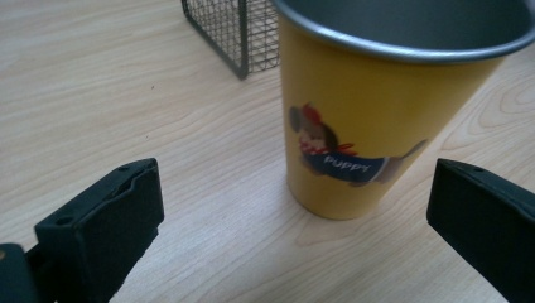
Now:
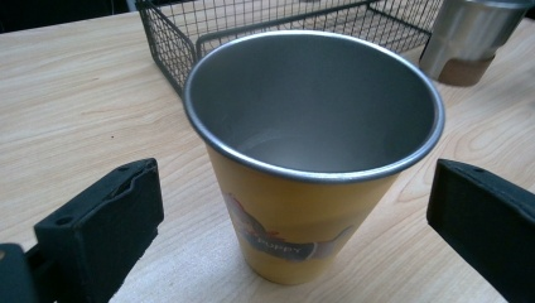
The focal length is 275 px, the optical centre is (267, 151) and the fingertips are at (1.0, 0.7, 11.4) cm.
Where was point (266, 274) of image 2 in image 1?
[317, 208]
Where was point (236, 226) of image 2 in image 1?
[294, 154]
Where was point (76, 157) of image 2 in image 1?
[120, 105]
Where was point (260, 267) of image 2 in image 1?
[312, 200]
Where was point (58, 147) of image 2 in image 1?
[102, 96]
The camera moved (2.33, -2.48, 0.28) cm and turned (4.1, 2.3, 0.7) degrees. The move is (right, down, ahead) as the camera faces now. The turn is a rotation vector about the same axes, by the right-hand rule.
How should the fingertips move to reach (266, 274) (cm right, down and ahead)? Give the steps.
Match in image 1: (317, 208)
Lens distortion: small
Corrected for the turn = (317, 208) rotated by (-4.1, -2.3, -0.7) degrees = (307, 228)
Parallax in y = 228 − 274 = -46 px
Pixels from centre = 228 − 151 = 77 px
Depth = (focal length × move down − pixels from centre × move ahead) / parallax = (275 × (-2.48) − 77 × 0.28) / (-46) = (-682 − 21.56) / (-46) = -703.56 / (-46) = 15.3 cm
Right of the camera = (x − centre x) × depth / focal length = (266 − 267) × 15.3 / 275 = -0.1 cm
Down from the camera = (y − centre y) × depth / focal length = (274 − 151) × 15.3 / 275 = 6.8 cm
Offset = (right, down, depth) − fingertips = (-0.1, 6.8, 15.3) − (1.0, 0.7, 11.4) = (-1.1, 6.1, 3.9) cm
Between the fingers? no
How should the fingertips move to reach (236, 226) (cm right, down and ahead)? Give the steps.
Match in image 1: (294, 154)
Lens distortion: small
Corrected for the turn = (294, 154) rotated by (-4.1, -2.3, -0.7) degrees = (283, 173)
Parallax in y = 173 − 226 = -53 px
Pixels from centre = 173 − 151 = 22 px
Depth = (focal length × move down − pixels from centre × move ahead) / parallax = (275 × (-2.48) − 22 × 0.28) / (-53) = (-682 − 6.16) / (-53) = -688.16 / (-53) = 13.0 cm
Right of the camera = (x − centre x) × depth / focal length = (236 − 267) × 13.0 / 275 = -1.5 cm
Down from the camera = (y − centre y) × depth / focal length = (226 − 151) × 13.0 / 275 = 3.5 cm
Offset = (right, down, depth) − fingertips = (-1.5, 3.5, 13.0) − (1.0, 0.7, 11.4) = (-2.5, 2.8, 1.6) cm
Between the fingers? no
